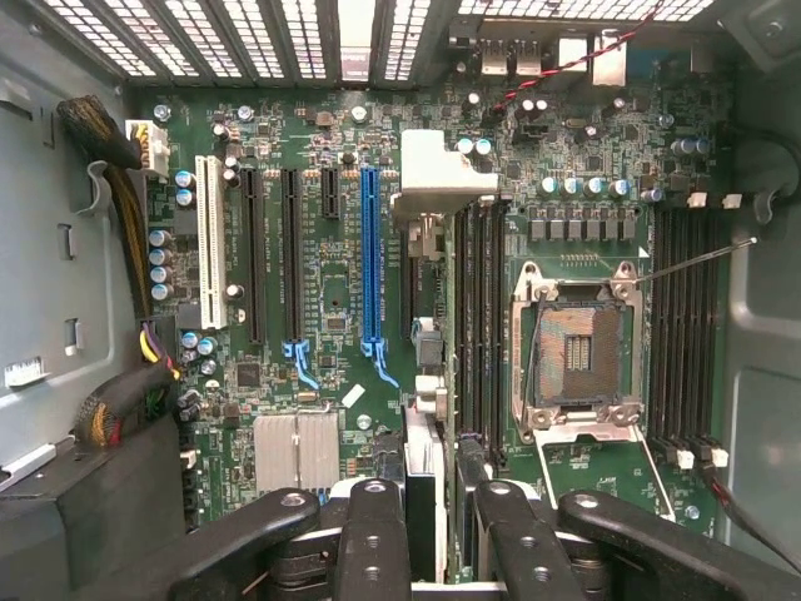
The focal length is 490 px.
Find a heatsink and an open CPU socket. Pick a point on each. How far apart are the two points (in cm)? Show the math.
Heatsink: at (298, 452), depth: about 26.3 cm
Open CPU socket: at (582, 352), depth: about 27.8 cm
Offset across the image: about 16.6 cm
Depth offset = 27.8 - 26.3 = 1.5 cm
Straight-line distance = sqrt(offset across the image^2 + depth offset^2) = sqrt(16.6^2 + 1.5^2) = 16.7 cm
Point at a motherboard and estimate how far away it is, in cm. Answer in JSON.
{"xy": [327, 302], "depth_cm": 26.5}
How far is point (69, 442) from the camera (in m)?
0.19
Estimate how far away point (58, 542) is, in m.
0.15
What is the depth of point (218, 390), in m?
0.26
